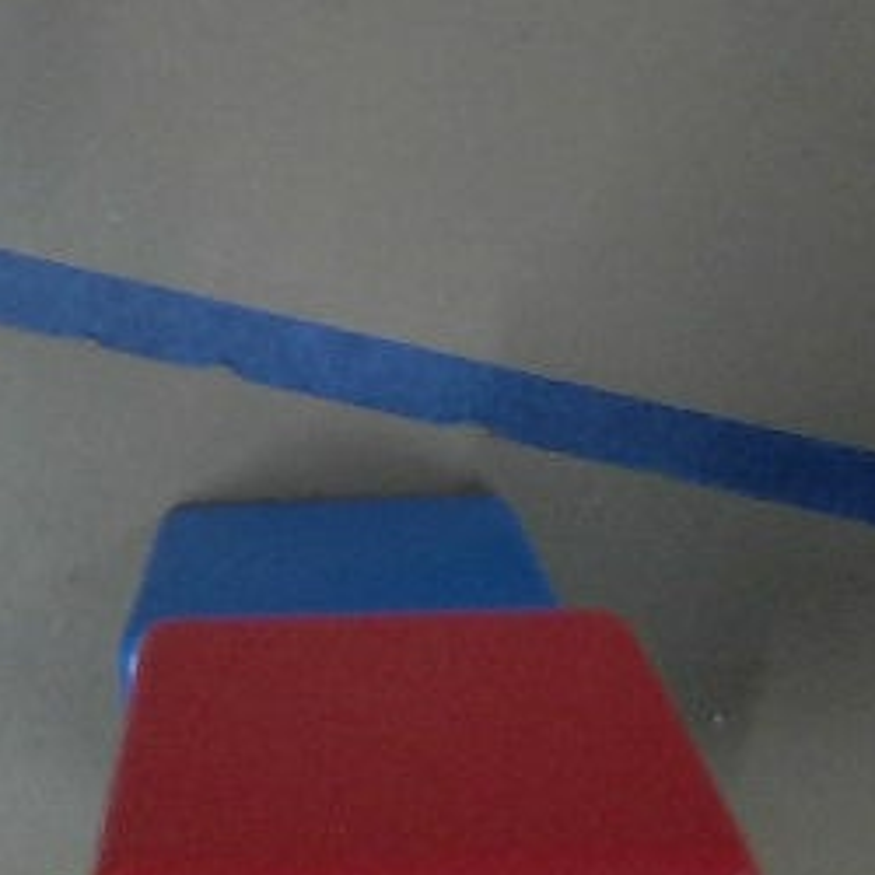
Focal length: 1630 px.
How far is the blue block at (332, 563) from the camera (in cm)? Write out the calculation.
Real size ≈ 5.1 cm
Opposite edges: (138, 602), (520, 527)
Size in the image = sqrt((520 - 138)^2 + (602 - 527)^2) = 389 px
Depth = focal length * real size / size in the image = 1630 * 5.1 / 389 = 21.4 cm
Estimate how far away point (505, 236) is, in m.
0.216
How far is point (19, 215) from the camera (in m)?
0.216
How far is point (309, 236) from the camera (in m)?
0.216
